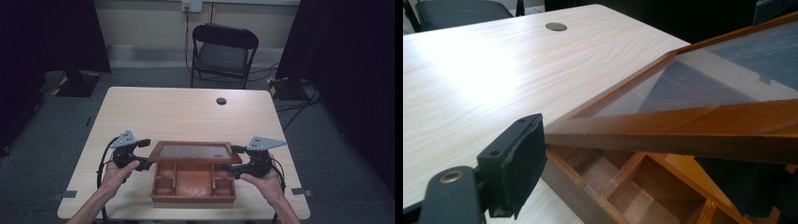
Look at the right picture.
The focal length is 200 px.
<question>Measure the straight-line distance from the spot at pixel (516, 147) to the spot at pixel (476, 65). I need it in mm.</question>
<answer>Close to 302 millimeters.</answer>
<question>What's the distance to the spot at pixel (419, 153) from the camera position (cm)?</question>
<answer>It's about 19.6 centimeters away.</answer>
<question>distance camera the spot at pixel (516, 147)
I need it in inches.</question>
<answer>I'd say 2.8 inches.</answer>
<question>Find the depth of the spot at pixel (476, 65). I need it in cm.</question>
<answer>About 31.1 centimeters.</answer>
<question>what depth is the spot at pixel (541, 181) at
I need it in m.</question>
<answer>The spot at pixel (541, 181) sits about 0.197 meters away.</answer>
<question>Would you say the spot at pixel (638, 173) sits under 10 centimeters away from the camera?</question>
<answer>No</answer>
